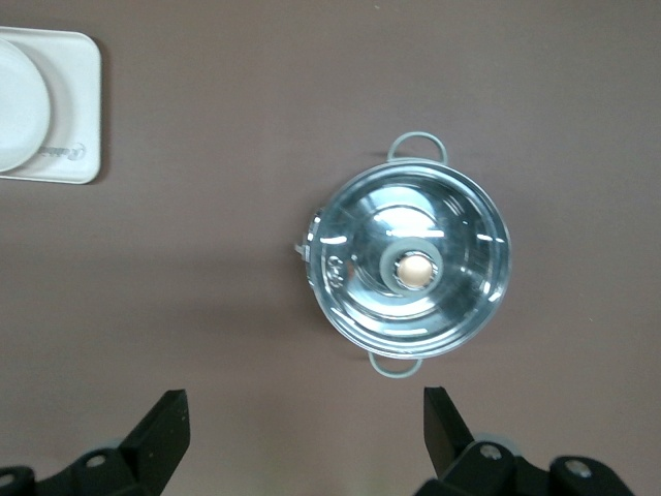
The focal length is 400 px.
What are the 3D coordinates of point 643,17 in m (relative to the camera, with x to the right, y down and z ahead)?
(0.433, -0.324, 0.554)

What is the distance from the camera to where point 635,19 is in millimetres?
555

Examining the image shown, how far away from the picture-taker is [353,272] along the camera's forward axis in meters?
0.552

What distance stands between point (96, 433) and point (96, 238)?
13.25 inches

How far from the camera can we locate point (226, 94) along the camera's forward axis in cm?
59.5

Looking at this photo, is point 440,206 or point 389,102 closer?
point 440,206

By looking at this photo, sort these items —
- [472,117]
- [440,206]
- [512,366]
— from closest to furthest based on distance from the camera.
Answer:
[440,206] < [472,117] < [512,366]

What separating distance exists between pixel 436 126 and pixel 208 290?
0.431 metres

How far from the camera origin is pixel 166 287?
637mm

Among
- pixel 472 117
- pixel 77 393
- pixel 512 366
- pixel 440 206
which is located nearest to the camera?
pixel 440 206

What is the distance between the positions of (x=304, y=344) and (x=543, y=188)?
0.436 meters

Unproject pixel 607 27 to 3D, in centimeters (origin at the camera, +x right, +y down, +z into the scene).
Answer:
(38.7, -31.3, 55.8)

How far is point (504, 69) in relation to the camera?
1.875 ft

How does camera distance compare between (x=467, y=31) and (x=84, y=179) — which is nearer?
(x=467, y=31)

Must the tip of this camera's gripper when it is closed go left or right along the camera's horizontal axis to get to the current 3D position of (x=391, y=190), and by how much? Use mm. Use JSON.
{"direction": "right", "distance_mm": 91}

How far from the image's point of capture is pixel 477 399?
25.04 inches

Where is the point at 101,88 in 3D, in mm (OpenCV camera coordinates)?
(-351, -245, 601)

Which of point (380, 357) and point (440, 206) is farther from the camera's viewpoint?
point (380, 357)

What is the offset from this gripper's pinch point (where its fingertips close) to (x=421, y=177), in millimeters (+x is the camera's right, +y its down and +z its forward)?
(119, -148, 322)

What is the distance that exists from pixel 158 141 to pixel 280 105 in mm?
195

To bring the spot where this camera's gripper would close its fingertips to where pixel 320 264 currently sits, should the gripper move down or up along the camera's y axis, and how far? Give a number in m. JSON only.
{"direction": "up", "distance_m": 0.042}

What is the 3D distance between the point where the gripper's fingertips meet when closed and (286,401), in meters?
0.527

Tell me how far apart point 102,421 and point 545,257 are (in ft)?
2.526

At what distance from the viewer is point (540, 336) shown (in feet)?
2.028

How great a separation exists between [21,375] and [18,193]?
12.03 inches

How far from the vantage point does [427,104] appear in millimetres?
583

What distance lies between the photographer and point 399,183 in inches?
20.34
